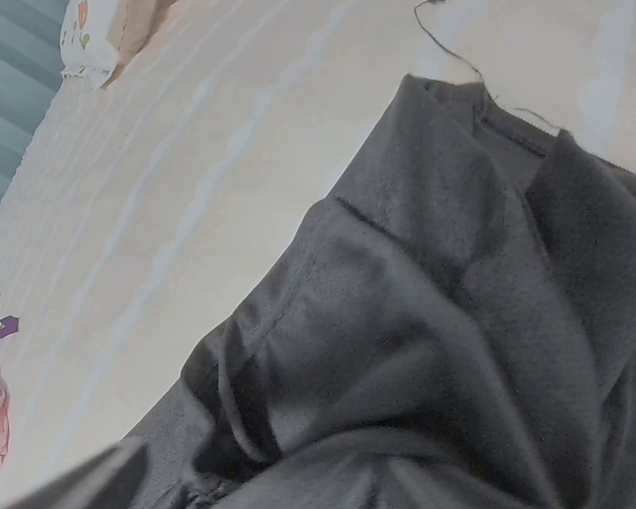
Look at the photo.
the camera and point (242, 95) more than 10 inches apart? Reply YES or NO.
NO.

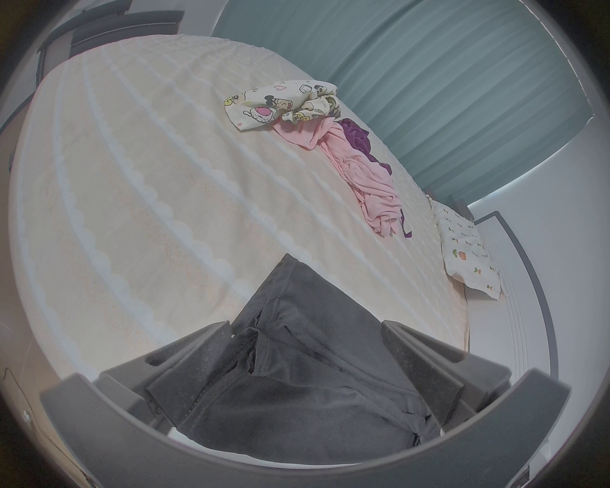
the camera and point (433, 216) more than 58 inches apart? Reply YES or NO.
NO.

